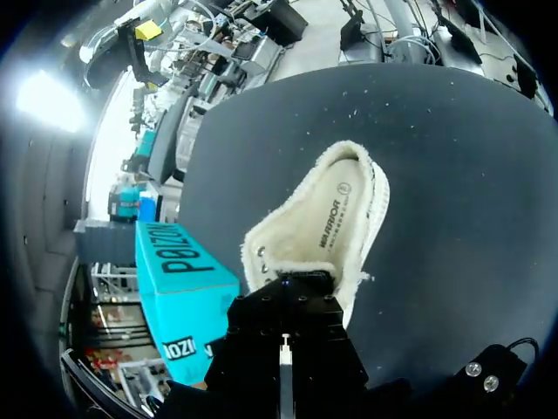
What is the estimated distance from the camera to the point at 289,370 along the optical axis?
0.744 ft

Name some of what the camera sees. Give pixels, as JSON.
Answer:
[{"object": "pale insole", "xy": [336, 219]}]

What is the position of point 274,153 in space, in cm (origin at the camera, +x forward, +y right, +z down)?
(28.2, -1.7, -9.8)

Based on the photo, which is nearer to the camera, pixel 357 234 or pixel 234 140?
pixel 357 234

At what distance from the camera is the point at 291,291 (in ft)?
0.310

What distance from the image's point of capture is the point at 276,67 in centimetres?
148.9

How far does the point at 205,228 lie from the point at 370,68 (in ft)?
1.509

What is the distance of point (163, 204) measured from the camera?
41.58 inches

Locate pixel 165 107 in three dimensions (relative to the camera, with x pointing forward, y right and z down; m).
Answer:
(3.039, -2.747, -2.469)

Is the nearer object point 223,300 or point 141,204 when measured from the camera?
point 223,300

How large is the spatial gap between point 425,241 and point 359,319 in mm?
111

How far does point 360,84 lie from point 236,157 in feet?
0.870

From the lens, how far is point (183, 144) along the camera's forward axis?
2660 mm

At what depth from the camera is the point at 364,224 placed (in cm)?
12.8

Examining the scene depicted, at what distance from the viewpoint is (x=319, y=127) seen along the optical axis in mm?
230

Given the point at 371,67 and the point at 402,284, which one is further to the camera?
the point at 371,67

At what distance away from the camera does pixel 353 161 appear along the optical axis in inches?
6.30

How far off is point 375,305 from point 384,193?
119mm
